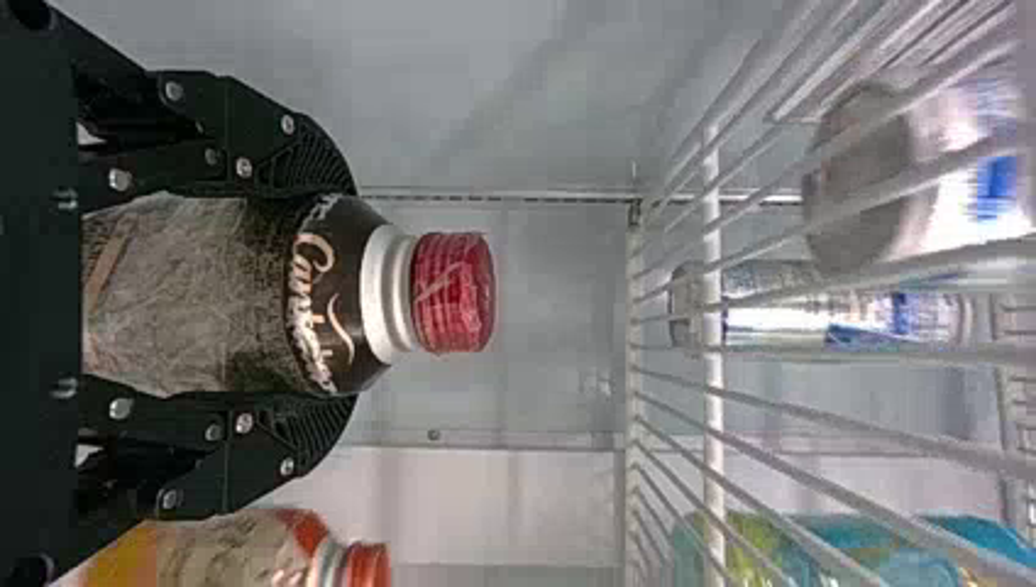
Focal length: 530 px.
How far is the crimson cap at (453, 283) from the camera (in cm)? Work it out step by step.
Physical size ≈ 3.4 cm
Edges: (453, 233), (453, 350)
Size in pixels = 350 - 233 = 117 px
Distance = focal length * physical size / size in pixels = 530 * 3.4 / 117 = 15.4 cm
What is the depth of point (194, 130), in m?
0.121
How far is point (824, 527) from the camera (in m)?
0.256
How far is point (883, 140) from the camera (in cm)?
11.9
